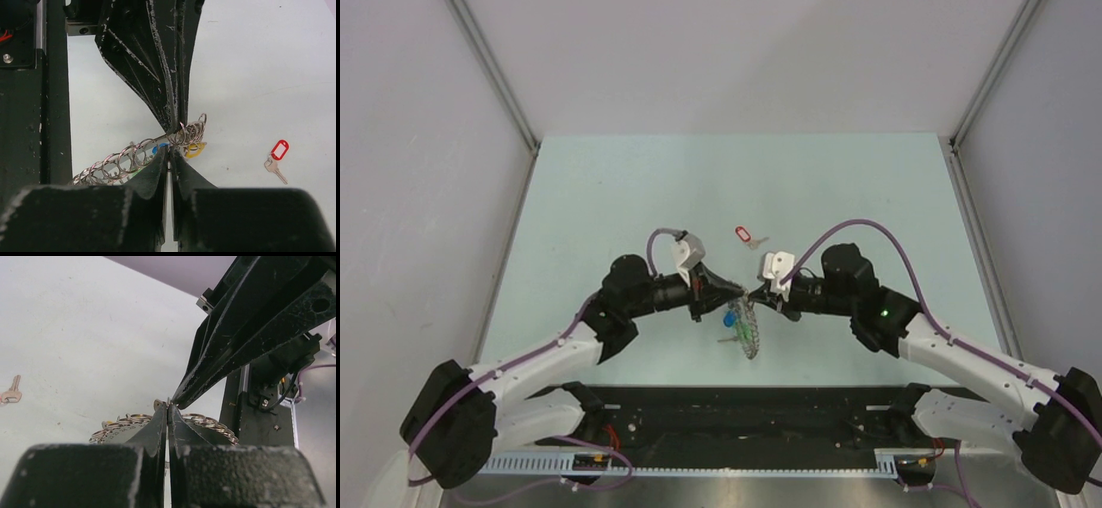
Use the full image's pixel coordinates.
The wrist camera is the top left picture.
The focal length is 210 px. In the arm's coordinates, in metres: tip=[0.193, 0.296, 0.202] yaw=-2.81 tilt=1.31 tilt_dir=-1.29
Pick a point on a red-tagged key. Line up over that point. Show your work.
Red-tagged key: at (277, 154)
Where the gripper would land: (145, 186)
Error right in the picture ≈ 0.241 m
Error up in the picture ≈ 0.063 m
Picture right, in the arm's axes = (cos(yaw), sin(yaw)) = (cos(-2.81), sin(-2.81)) = (-0.946, -0.326)
Picture up, in the arm's axes = (-sin(yaw), cos(yaw)) = (0.326, -0.946)
Move = error right × picture right + error up × picture up = 0.241 × (-0.946, -0.326) + 0.063 × (0.326, -0.946) = (-0.207, -0.138) m
Target = tip + move = (0.193, 0.296) + (-0.207, -0.138) = (-0.014, 0.158) m
Length of the move = √((-0.207)² + (-0.138)²) = 0.249 m
Lined up to begin with (within 0.02 m)? 0.249 ≥ 0.02, so no
